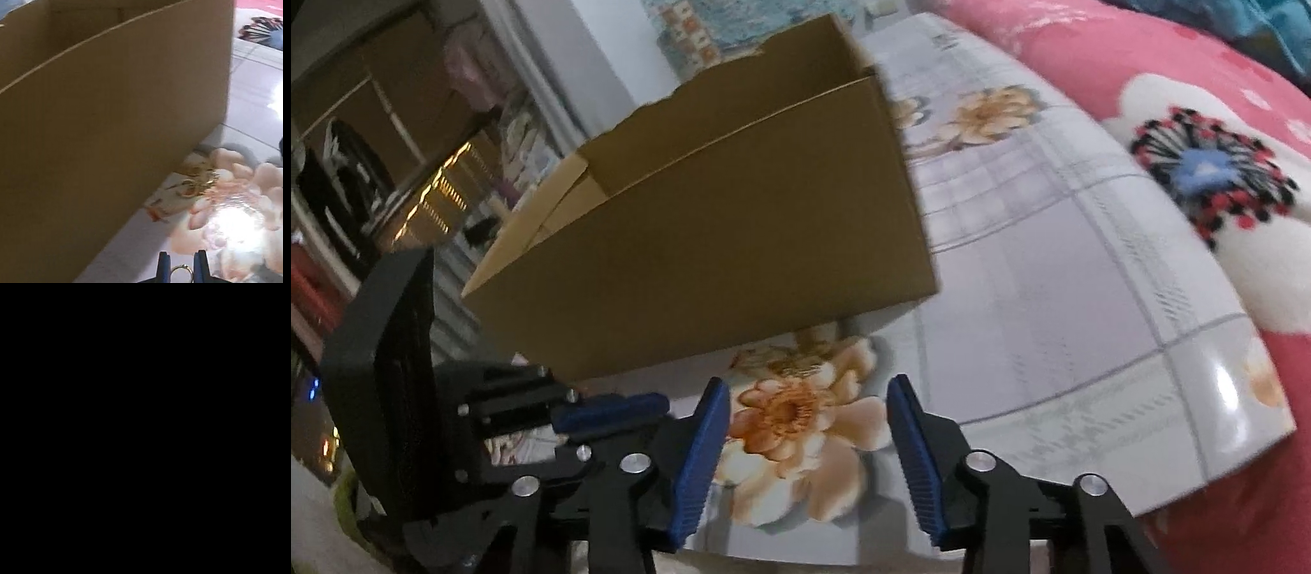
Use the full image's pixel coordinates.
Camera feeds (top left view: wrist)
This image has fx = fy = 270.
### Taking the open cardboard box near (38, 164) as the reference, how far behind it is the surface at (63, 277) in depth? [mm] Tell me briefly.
Around 35 millimeters deeper.

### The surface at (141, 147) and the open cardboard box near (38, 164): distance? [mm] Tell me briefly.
Just about 63 millimeters.

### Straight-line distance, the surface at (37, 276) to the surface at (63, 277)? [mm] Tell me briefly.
About 21 millimeters apart.

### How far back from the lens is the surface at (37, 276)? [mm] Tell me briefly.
It's about 110 millimeters away.

